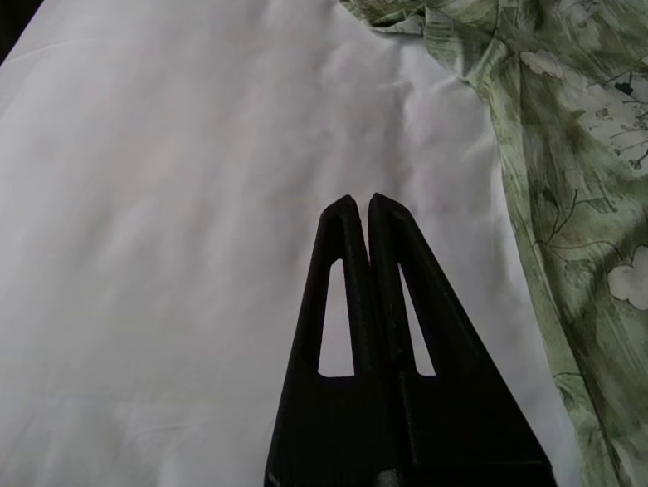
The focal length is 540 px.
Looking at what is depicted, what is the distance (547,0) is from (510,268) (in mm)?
329

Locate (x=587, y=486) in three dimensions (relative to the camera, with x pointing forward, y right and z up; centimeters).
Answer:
(27.3, 13.3, -12.3)

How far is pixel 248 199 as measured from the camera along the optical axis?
1.178 feet

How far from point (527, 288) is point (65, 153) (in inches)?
12.65

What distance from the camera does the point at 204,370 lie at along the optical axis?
288 millimetres

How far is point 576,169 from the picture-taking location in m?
0.390

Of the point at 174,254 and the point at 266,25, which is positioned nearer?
the point at 174,254

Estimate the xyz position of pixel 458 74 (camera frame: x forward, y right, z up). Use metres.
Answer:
(0.451, 0.114, 0.143)

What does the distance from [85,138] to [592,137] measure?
0.379 m

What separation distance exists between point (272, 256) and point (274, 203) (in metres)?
0.043

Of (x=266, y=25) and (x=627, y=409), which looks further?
(x=266, y=25)

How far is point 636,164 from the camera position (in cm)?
38.7

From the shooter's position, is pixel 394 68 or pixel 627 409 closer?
pixel 627 409

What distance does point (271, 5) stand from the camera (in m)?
0.512

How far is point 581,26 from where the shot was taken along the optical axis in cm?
50.9

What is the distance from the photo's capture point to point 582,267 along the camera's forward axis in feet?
1.095

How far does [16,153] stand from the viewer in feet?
1.215

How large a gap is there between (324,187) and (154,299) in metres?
0.137

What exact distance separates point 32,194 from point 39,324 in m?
0.099

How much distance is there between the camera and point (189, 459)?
26.1 centimetres

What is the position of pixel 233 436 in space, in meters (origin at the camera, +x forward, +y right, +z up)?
(0.269, -0.045, -0.096)
